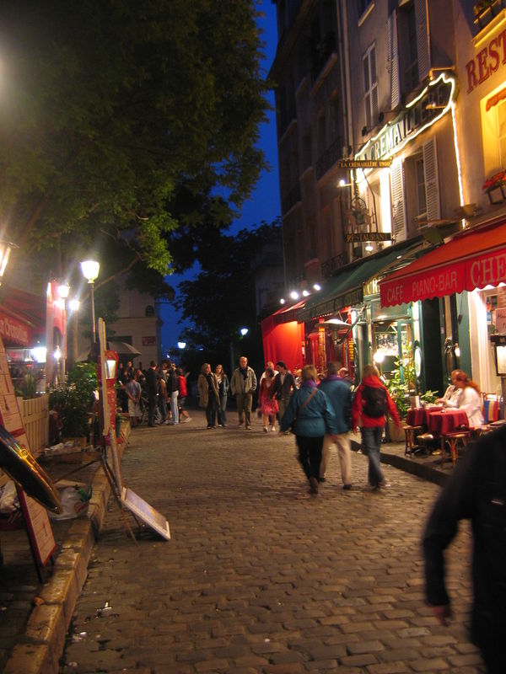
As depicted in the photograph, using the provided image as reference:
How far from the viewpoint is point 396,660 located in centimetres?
399

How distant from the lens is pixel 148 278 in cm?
2784

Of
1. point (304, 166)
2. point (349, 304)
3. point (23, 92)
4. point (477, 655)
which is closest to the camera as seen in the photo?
point (477, 655)

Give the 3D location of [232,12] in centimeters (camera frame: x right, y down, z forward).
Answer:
(-40, -625, 1338)

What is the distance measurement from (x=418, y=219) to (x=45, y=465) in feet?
29.8

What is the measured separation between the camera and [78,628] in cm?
475

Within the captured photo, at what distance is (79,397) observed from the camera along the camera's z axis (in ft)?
43.3

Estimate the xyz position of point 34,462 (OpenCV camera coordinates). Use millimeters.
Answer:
(-1561, 894, 4965)

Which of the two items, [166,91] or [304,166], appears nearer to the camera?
[166,91]

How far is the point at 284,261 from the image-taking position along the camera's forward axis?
102ft

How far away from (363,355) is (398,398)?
5.95 m

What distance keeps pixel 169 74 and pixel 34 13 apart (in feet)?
8.73

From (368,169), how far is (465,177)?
6.17 metres

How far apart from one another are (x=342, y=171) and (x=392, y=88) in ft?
15.9

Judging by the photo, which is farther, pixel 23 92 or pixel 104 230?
pixel 104 230

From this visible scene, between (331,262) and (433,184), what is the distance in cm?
856

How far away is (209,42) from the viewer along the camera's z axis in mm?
13547

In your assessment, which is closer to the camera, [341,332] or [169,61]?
[169,61]

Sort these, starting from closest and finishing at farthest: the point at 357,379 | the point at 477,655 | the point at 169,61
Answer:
1. the point at 477,655
2. the point at 169,61
3. the point at 357,379

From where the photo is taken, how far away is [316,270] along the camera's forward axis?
2561 cm

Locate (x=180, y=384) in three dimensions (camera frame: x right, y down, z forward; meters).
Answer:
(-2.34, 1.55, 22.61)

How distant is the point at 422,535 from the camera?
2479mm

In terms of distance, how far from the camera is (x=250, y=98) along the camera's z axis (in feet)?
48.3
